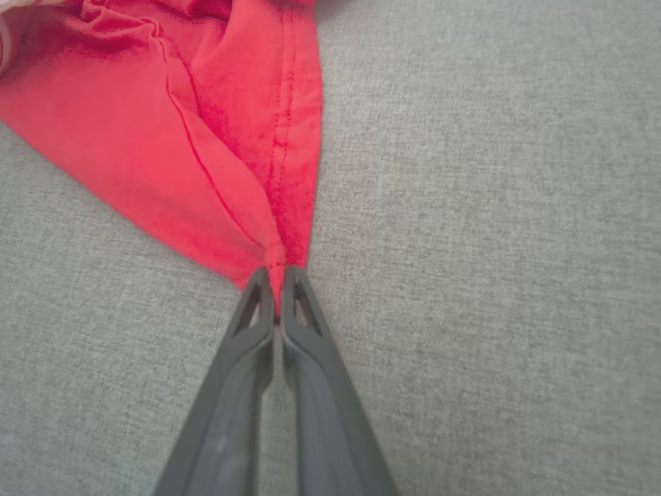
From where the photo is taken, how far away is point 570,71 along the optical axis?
148 millimetres

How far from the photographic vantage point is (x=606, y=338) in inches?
3.88

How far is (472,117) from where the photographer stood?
144 millimetres

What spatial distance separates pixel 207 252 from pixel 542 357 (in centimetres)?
10.5

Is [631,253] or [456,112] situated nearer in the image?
[631,253]

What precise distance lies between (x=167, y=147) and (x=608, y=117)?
0.517 feet

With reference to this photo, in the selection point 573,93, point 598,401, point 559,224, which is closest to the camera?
point 598,401

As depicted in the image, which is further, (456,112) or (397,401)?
(456,112)

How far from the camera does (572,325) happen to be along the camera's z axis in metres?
0.101

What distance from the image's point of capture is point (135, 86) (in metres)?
0.173

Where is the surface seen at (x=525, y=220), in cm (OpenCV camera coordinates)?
(5.8, -0.8, 11.9)

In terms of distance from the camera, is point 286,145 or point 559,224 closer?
point 559,224

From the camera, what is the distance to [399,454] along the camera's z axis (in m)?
0.093

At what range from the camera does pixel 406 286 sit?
0.115 m

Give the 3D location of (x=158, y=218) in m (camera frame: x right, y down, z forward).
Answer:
(-0.066, -0.012, 0.140)

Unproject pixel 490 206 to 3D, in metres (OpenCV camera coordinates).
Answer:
(0.049, -0.013, 0.123)

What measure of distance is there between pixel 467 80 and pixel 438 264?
3.19 inches

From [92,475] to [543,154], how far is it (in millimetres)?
172

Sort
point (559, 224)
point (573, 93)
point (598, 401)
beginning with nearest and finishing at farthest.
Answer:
point (598, 401), point (559, 224), point (573, 93)

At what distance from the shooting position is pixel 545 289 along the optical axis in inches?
4.23

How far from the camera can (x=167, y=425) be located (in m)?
0.105

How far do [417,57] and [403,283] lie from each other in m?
0.103

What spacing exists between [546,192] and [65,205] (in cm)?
18.2
